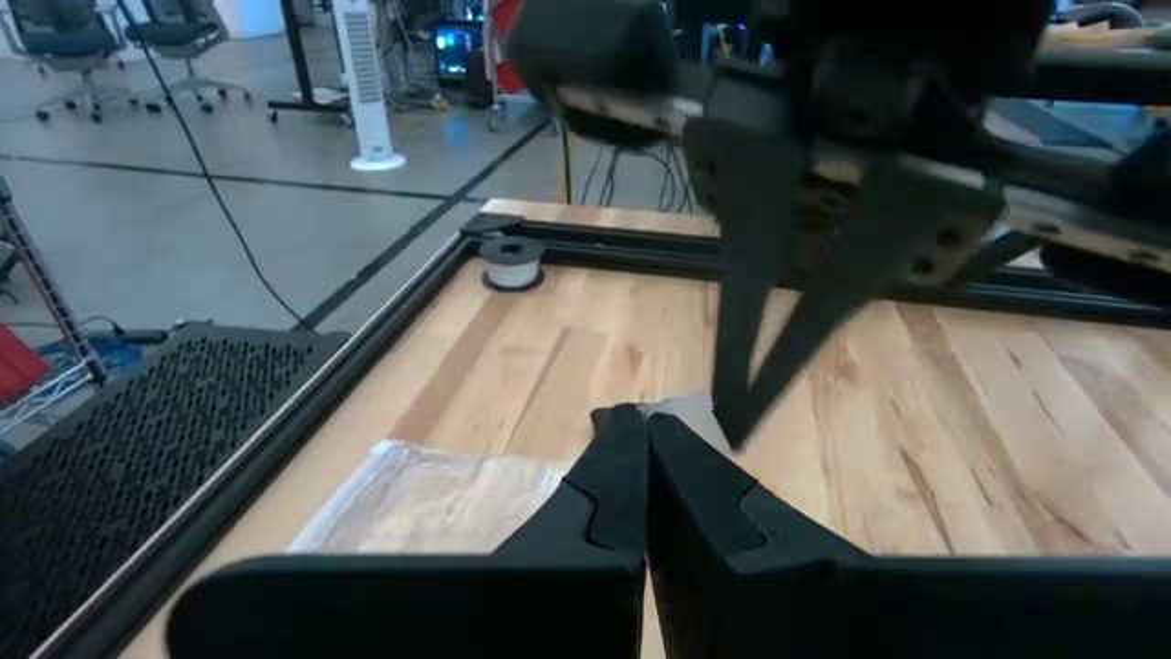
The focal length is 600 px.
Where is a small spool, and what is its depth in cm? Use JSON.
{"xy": [515, 275], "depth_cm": 61.6}
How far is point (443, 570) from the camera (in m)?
0.034
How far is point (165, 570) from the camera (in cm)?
32.0
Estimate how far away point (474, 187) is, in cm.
317.5
